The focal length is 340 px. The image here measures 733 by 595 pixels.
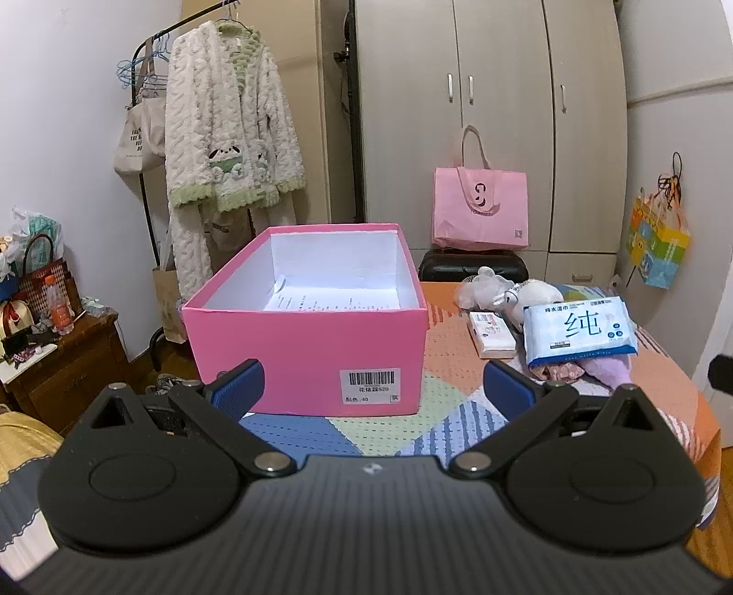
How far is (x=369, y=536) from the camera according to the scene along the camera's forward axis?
42mm

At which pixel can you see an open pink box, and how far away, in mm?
(312,339), 259 mm

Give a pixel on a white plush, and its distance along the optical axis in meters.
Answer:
[518, 293], 0.401 meters

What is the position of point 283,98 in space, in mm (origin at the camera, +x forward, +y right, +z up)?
(1081, -312, 670)

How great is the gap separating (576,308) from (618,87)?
46.62 inches

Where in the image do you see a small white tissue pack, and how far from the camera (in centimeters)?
[493, 335], 37.9 centimeters

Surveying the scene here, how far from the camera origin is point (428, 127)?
107.8cm

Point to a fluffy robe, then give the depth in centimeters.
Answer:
(229, 133), 89.6 centimeters

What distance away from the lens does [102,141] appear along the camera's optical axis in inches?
38.63

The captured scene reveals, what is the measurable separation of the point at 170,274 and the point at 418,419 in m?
1.297

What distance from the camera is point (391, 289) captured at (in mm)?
543

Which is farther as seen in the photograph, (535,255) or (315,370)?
(535,255)

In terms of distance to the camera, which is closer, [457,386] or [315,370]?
[315,370]

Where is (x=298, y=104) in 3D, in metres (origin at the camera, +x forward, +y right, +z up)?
(1.188, -0.280, 0.699)

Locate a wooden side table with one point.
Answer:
[55,357]

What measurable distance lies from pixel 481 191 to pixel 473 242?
0.566 feet

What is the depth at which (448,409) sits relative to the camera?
29.9 centimetres

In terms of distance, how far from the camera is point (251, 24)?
3.510ft

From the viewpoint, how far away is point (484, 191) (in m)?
1.045

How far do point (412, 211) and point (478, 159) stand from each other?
302 millimetres

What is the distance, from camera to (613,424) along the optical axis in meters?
0.066

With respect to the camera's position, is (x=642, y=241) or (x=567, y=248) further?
(x=567, y=248)
